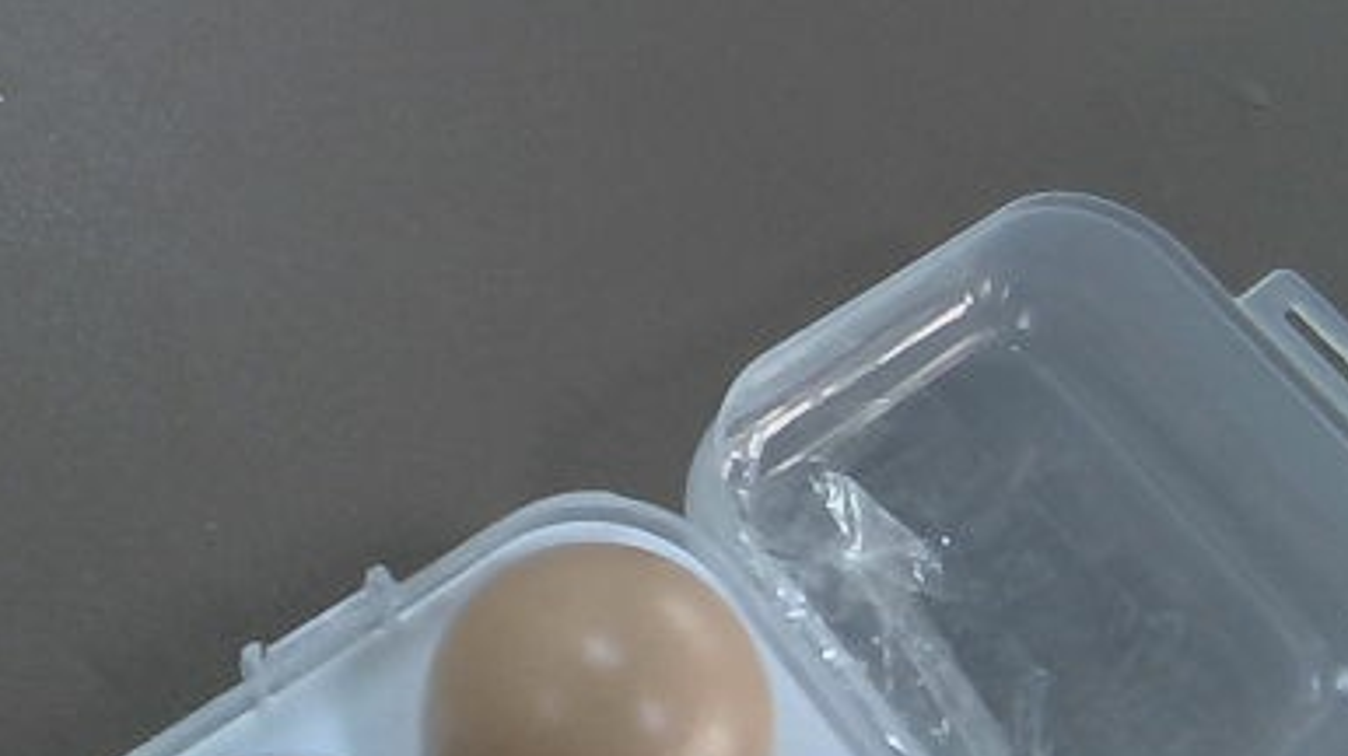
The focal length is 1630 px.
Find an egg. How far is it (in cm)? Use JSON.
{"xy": [596, 712], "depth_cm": 17.9}
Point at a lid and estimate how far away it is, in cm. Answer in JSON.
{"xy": [1080, 519], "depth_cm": 26.7}
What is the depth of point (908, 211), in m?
0.295
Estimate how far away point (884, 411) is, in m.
0.268
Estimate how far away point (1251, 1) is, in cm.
33.7
